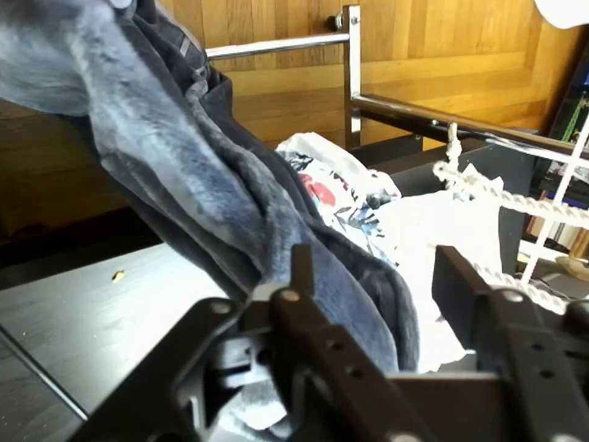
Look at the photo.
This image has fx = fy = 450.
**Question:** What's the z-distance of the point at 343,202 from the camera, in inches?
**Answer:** 22 in

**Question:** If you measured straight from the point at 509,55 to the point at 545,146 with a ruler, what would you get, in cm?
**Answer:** 87 cm

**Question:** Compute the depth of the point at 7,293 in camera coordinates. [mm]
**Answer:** 458 mm

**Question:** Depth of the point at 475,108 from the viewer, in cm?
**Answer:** 132 cm

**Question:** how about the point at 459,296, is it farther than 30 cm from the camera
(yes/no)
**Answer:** no

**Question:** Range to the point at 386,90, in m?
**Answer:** 1.13 m

